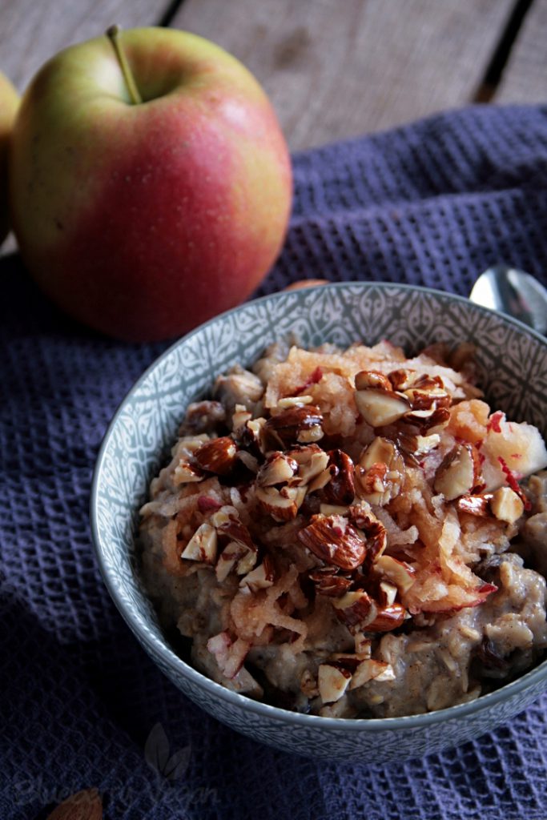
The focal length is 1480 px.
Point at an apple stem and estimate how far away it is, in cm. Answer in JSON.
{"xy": [124, 64], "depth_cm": 37.9}
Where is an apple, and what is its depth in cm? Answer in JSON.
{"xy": [147, 182], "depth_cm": 37.0}
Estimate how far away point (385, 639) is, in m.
0.295
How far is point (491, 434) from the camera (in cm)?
31.3
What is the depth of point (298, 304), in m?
0.349
